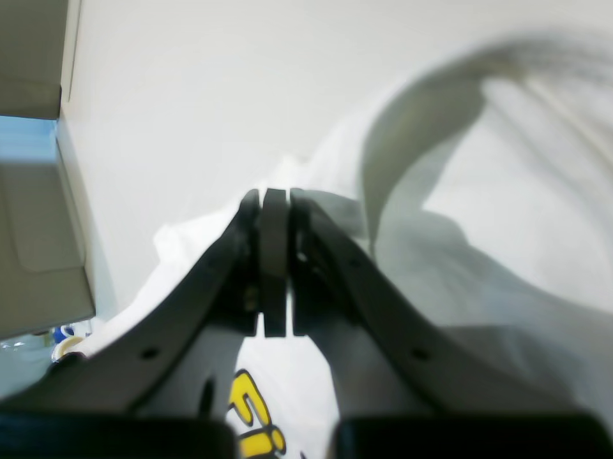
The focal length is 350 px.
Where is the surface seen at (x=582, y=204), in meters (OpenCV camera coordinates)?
(0.083, -0.007, 0.106)

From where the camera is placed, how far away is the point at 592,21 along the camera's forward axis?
10.0cm

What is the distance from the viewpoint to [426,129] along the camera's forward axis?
0.140 m

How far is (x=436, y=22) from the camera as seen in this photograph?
13.6 cm

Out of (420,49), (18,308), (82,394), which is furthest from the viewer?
(18,308)

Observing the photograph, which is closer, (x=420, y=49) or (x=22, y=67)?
(x=420, y=49)

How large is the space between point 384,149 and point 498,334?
86mm

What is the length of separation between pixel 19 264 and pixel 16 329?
106mm

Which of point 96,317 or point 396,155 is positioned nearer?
point 396,155

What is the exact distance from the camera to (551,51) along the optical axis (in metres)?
0.108

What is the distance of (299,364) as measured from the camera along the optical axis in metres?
0.211

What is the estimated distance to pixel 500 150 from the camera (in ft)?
0.398

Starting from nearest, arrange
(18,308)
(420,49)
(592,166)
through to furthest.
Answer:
(592,166) < (420,49) < (18,308)

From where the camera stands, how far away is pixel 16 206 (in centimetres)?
59.1

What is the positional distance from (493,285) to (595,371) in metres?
0.037

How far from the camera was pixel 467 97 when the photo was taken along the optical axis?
127mm

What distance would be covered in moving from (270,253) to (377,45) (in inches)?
4.55

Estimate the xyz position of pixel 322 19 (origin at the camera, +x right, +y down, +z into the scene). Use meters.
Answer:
(0.008, -0.109, 0.181)

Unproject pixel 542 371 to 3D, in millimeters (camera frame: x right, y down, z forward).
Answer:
(78, 47, 116)

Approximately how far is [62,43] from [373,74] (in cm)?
60.7

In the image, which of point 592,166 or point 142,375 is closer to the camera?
point 142,375

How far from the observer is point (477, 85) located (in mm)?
124
